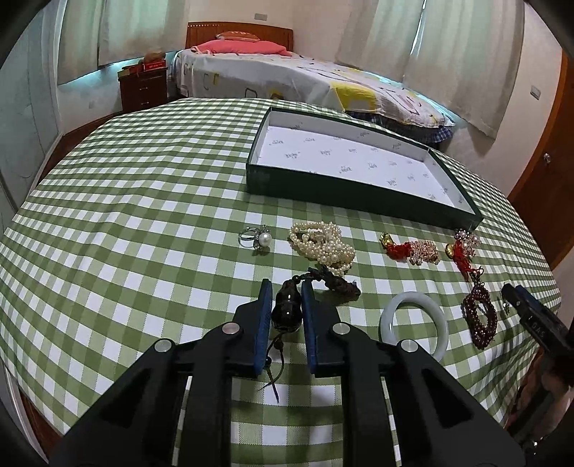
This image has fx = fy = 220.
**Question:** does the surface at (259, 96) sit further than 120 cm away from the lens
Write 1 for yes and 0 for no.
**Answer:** 0

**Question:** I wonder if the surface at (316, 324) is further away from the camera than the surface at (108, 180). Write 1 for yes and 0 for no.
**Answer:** 0

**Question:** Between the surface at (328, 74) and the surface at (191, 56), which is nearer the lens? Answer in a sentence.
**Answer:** The surface at (328, 74) is closer.

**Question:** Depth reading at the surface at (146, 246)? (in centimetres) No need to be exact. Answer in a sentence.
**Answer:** The camera is 16 cm from the surface at (146, 246).

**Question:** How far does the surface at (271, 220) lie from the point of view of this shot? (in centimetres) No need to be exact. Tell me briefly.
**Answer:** Looks like 20 cm.

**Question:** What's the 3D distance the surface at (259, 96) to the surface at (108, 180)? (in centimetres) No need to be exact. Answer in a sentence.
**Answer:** My estimate is 72 cm.

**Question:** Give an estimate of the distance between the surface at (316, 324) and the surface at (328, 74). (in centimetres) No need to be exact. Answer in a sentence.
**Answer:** My estimate is 93 cm.

